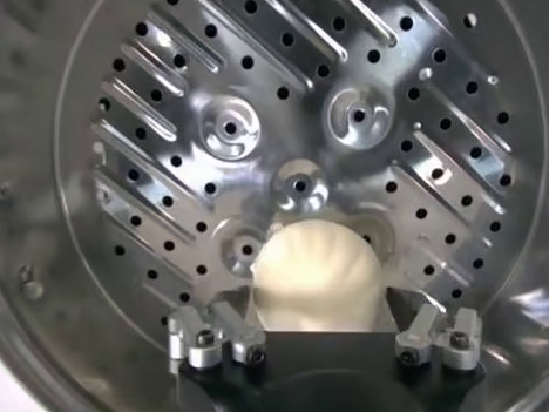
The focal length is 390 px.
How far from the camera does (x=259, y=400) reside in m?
0.125

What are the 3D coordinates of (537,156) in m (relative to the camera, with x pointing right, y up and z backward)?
(0.148, 0.028, -0.204)

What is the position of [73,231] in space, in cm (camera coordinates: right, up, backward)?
(-12.2, -1.6, -24.2)

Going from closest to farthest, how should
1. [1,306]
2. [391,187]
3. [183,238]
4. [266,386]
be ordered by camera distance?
[266,386] < [1,306] < [391,187] < [183,238]

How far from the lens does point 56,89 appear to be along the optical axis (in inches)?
8.52

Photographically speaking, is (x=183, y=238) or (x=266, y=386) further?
(x=183, y=238)

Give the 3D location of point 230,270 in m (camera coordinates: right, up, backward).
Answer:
(-0.027, -0.040, -0.244)

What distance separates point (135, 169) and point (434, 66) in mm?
179

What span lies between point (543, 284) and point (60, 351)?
0.838 feet

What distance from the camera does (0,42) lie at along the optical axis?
6.65 inches

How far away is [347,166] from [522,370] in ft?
0.449

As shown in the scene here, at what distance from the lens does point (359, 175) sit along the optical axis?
0.718 feet

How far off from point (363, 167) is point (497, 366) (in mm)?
128

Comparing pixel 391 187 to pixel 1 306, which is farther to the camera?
pixel 391 187

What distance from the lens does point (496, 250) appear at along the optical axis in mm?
221

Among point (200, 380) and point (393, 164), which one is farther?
point (393, 164)

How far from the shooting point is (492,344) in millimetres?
208

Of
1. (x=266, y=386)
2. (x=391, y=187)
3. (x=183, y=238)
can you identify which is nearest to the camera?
(x=266, y=386)

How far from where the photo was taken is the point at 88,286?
0.245 meters

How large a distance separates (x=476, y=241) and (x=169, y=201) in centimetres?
18.6

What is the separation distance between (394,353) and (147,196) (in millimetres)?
164

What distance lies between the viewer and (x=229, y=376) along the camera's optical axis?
13.8 centimetres

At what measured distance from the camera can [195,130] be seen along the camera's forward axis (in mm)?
221
